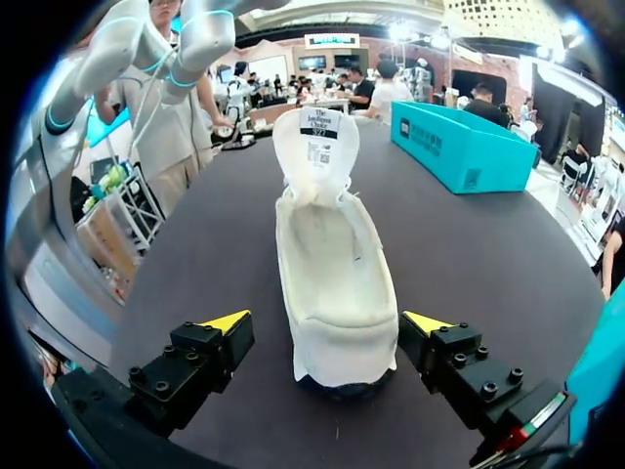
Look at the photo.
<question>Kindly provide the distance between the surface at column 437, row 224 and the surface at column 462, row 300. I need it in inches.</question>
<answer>5.4 in.</answer>
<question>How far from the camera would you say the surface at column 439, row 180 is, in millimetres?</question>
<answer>392 mm.</answer>
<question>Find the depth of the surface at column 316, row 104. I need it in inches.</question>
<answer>80.6 in.</answer>
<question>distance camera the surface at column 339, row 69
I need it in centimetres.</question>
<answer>414.5 cm.</answer>
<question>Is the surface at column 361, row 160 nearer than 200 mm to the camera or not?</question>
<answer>No.</answer>
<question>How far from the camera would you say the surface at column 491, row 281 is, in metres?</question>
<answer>0.205 m.</answer>
